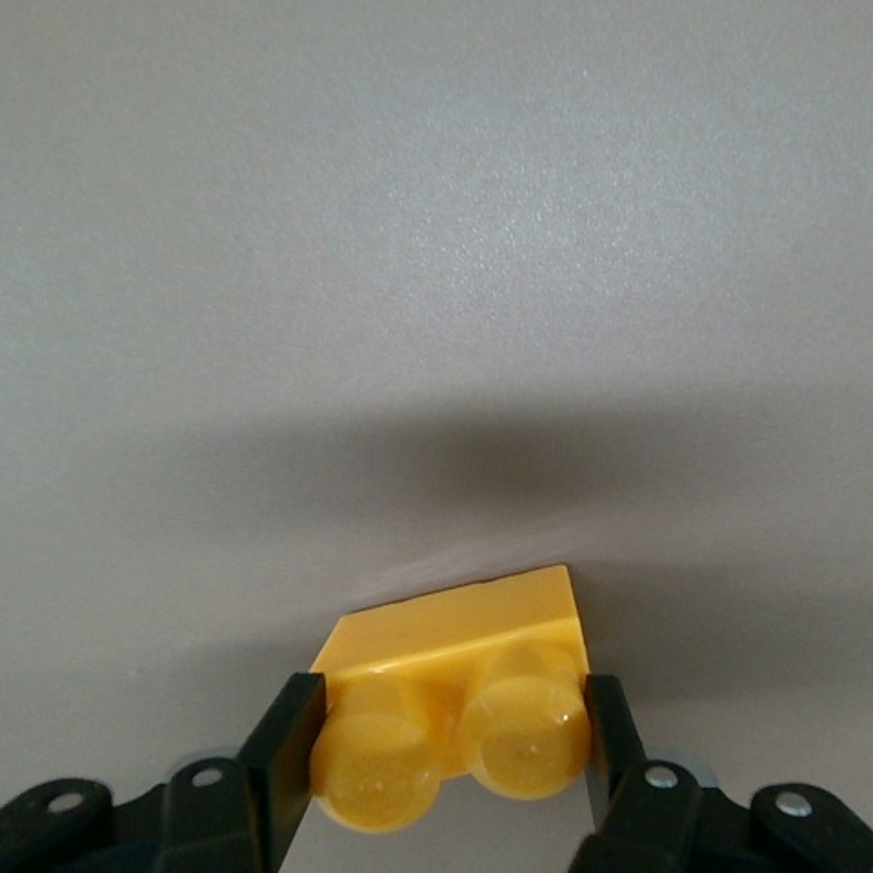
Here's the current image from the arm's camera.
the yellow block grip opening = 5.6 cm
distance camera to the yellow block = 15.5 cm
